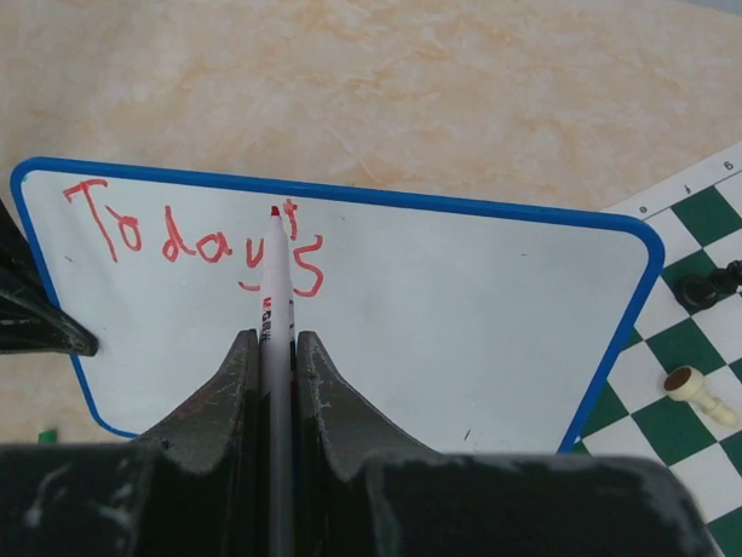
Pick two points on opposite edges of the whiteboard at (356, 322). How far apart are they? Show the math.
Real size ~ 30.1 cm
Edge pixels: (50, 293), (618, 348)
Size in pixels = sqrt((618 - 50)**2 + (348 - 293)**2) = 571 px
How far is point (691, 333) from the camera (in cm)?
35.8
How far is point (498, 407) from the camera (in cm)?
27.8
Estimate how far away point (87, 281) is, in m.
0.294
